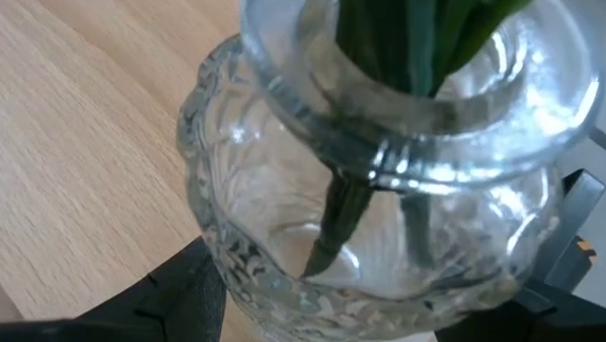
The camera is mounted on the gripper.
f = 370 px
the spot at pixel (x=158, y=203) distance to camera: 15.7 cm
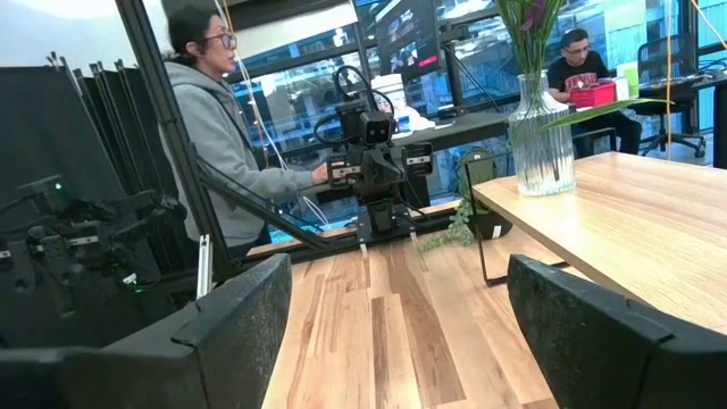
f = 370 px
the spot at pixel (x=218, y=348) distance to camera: 6.4 cm
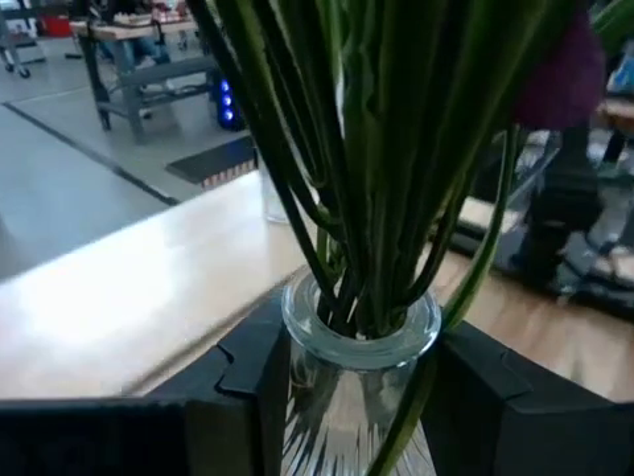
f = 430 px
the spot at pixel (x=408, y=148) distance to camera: 6.0 cm
